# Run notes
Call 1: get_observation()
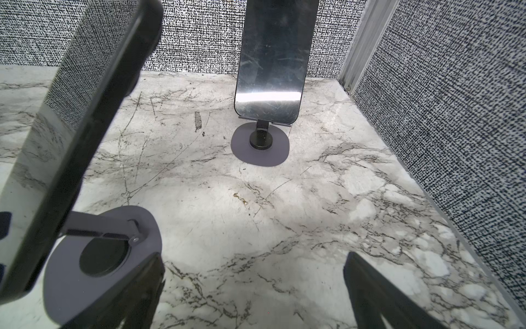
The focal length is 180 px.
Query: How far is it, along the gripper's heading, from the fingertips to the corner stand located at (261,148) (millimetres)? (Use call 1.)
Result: 171 mm.
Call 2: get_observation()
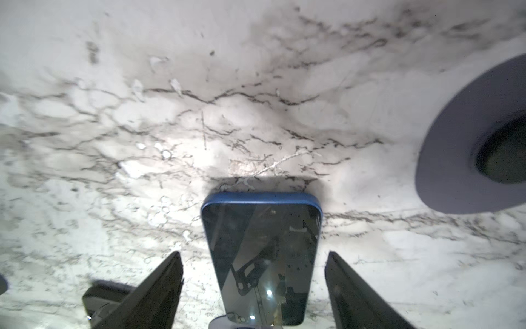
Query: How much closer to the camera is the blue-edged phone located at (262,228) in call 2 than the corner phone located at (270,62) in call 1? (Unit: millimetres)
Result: 77 mm.
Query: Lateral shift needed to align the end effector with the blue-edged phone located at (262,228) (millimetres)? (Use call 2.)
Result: Right by 3 mm.
